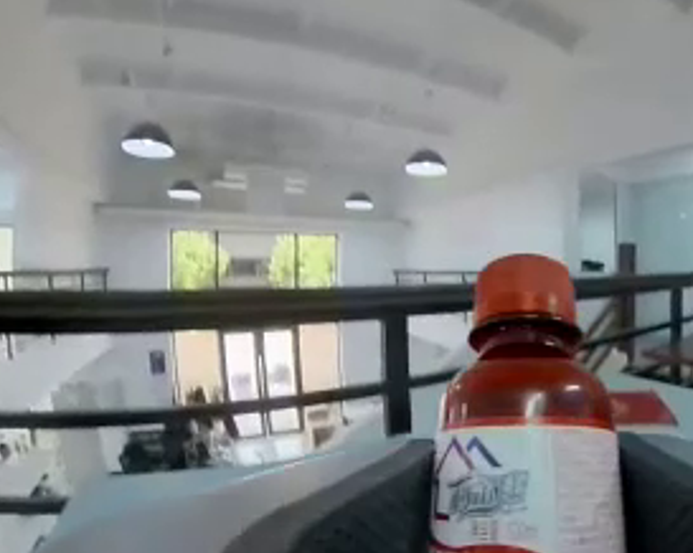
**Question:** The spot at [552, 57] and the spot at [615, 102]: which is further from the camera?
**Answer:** the spot at [552, 57]

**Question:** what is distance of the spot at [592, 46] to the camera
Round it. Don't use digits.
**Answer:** three hundred forty-five centimetres

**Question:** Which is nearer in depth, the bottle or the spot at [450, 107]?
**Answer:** the bottle

